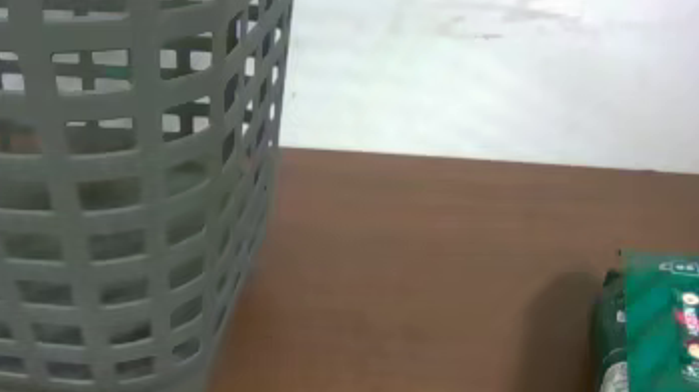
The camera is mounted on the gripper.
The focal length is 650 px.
Q1. From this vantage point, how far off is pixel x=513, y=75?
A. 23.4 inches
B. 14.2 inches
A1. A. 23.4 inches

Q2. From this vantage point, how far off is pixel x=231, y=187?
A. 11.2 inches
B. 24.6 inches
A2. A. 11.2 inches

Q3. From this vantage point, how far off is pixel x=529, y=147?
A. 24.6 inches
B. 15.9 inches
A3. A. 24.6 inches

Q4. From this vantage point, how far off is pixel x=199, y=231?
A. 7.4 inches
B. 10.8 inches
A4. B. 10.8 inches

Q5. From this vantage point, how far off is pixel x=85, y=337?
A. 5.0 inches
B. 10.2 inches
C. 2.4 inches
D. 20.9 inches
A5. B. 10.2 inches

Q6. From this vantage point, how far off is pixel x=593, y=45?
A. 22.8 inches
B. 34.0 inches
C. 50.6 inches
D. 15.3 inches
A6. A. 22.8 inches

Q7. Depth estimate for pixel x=615, y=185, please.
A. 5.6 inches
B. 11.4 inches
C. 23.4 inches
A7. C. 23.4 inches

